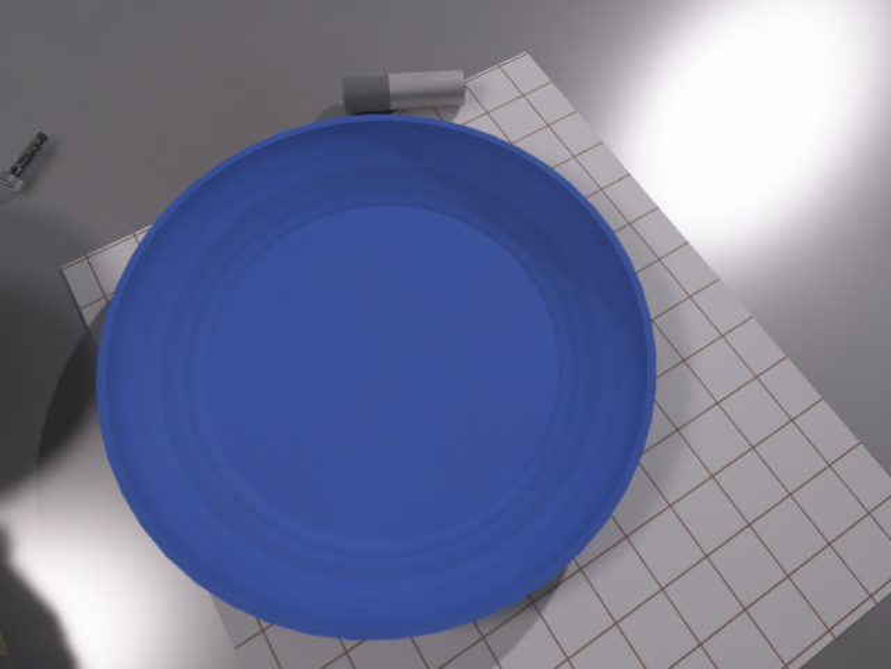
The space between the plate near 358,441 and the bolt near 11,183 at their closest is 93 millimeters.
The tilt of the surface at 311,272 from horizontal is 0°.
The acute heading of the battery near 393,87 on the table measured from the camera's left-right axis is 6°.
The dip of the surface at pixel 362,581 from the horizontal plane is 34°.
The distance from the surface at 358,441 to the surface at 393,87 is 187 millimeters.
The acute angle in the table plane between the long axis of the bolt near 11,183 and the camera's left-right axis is 70°.
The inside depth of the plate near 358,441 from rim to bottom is 25 millimeters.
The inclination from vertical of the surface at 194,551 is 41°.
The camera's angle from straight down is 22°.
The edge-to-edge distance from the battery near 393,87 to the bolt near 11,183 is 155 millimeters.
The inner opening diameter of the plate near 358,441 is 227 millimeters.
